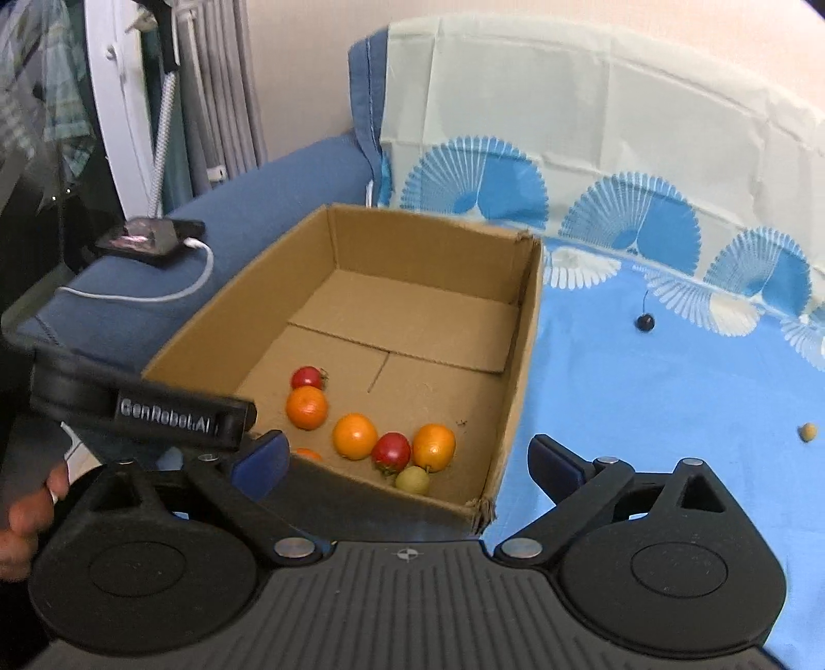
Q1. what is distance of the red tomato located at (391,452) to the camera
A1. 11.9 inches

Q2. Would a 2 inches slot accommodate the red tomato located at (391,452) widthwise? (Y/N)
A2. Y

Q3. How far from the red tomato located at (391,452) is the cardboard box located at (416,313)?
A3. 8.4 inches

